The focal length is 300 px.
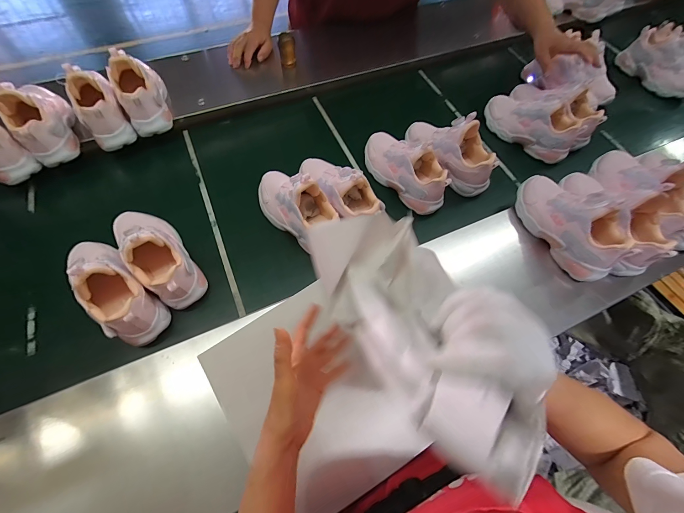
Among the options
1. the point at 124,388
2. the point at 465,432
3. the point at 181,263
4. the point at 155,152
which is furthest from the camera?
the point at 124,388

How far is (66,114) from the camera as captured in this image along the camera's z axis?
0.613 metres

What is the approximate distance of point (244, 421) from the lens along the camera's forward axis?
16.33 inches

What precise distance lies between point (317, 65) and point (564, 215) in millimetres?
822

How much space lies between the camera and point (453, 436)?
0.155m

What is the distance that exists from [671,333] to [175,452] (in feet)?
5.325

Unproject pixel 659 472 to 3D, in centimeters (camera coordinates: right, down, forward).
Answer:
(25.4, 17.3, 24.2)

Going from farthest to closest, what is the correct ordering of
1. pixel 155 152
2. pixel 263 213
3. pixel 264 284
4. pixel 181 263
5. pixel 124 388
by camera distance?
1. pixel 124 388
2. pixel 155 152
3. pixel 263 213
4. pixel 264 284
5. pixel 181 263

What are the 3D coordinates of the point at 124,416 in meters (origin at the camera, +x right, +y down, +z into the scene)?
(-0.736, 0.541, 1.024)

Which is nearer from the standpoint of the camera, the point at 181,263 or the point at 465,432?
the point at 465,432

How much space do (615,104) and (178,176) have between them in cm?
121.1

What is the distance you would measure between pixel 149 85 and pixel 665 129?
1245mm

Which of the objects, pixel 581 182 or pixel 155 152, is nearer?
pixel 581 182

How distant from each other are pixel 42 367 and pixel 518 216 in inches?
45.71

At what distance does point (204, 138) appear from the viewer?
688 millimetres

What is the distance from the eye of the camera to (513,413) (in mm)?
172

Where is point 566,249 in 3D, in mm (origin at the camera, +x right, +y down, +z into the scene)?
(391, -12, 526)

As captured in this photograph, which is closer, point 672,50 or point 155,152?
point 155,152

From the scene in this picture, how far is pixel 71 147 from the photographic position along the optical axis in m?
0.597

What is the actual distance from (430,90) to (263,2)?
46.1 cm

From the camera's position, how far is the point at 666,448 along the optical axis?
29.2cm

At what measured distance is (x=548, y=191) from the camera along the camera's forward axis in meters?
0.561

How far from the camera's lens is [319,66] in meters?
0.954
